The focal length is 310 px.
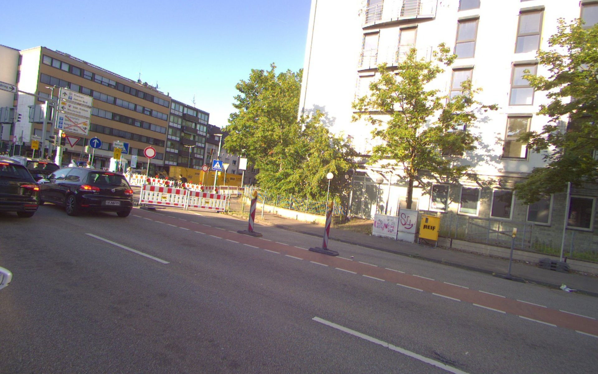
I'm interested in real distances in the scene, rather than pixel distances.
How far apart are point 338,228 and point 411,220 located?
3.69m

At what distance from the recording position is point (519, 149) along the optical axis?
18920mm

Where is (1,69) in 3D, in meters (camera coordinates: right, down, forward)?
(-48.25, -19.51, 49.60)

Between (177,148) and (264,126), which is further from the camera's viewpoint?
(177,148)

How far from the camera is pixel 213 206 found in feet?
65.4

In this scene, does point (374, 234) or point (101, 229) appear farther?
point (374, 234)

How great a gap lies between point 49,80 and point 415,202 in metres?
59.5

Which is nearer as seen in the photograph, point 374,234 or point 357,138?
point 374,234

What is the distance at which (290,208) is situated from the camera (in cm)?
1854

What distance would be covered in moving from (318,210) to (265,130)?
6512mm

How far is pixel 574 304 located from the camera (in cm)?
688

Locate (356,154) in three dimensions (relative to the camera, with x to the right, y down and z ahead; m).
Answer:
(3.60, -2.49, 19.63)

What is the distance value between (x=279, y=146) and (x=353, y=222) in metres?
7.67

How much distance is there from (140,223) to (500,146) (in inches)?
704

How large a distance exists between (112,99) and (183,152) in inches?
720

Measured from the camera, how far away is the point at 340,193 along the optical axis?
21239mm

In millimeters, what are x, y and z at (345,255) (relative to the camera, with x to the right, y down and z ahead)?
(1351, 1720, 9143)

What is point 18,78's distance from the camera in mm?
51603

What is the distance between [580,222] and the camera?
1838 centimetres

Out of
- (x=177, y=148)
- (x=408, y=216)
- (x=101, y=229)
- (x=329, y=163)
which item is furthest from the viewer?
(x=177, y=148)

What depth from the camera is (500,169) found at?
16.9m

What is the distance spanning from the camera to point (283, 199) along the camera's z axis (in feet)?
61.3

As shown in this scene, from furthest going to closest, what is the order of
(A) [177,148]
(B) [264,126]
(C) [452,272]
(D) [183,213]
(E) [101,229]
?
(A) [177,148] → (B) [264,126] → (D) [183,213] → (C) [452,272] → (E) [101,229]
